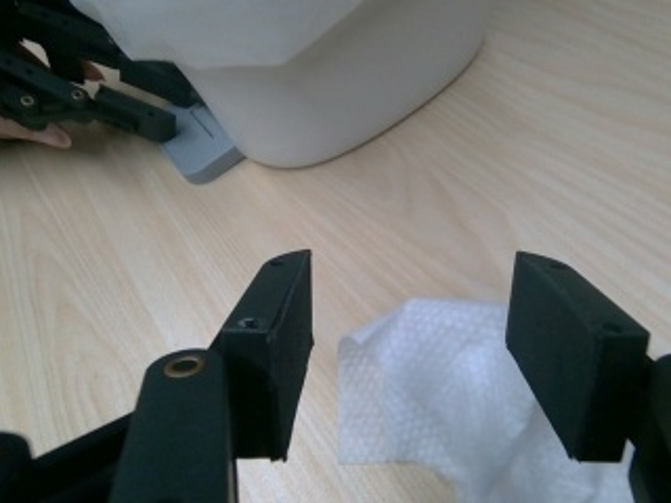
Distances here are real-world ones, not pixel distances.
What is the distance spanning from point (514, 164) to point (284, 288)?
0.569 ft

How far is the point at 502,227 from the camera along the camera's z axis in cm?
20.5

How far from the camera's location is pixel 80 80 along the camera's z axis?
29.7 cm

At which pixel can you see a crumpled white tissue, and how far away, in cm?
(447, 403), 16.2 cm

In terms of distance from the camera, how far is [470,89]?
254 mm

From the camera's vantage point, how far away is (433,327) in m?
0.163

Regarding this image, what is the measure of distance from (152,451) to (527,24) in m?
0.306

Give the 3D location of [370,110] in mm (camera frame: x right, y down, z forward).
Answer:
(18, -72, 232)

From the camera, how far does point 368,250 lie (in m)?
0.215

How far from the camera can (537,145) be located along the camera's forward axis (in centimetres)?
22.4

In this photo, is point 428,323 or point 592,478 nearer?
point 592,478

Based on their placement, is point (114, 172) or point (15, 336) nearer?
point (15, 336)

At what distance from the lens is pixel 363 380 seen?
183 mm

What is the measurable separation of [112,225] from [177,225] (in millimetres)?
42

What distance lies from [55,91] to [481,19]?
0.748 ft

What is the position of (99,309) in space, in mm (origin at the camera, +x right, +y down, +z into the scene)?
(-118, 29, 236)

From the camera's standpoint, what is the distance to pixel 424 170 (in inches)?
9.14
